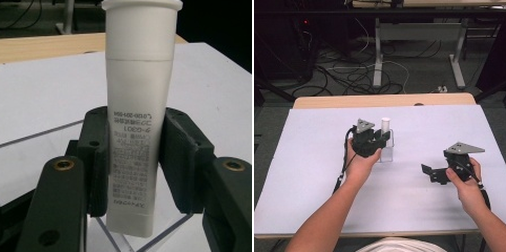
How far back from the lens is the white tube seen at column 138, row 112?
93 millimeters.
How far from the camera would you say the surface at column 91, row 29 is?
1883 millimeters.
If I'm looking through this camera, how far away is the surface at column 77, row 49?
407 millimeters.
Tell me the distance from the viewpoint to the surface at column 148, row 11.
82 millimeters.
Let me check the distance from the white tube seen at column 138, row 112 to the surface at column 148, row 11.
35 millimeters.
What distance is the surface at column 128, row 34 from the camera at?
85 millimeters.
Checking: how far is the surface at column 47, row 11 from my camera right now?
1916 millimeters.
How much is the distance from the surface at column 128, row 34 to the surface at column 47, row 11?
2123 millimeters.
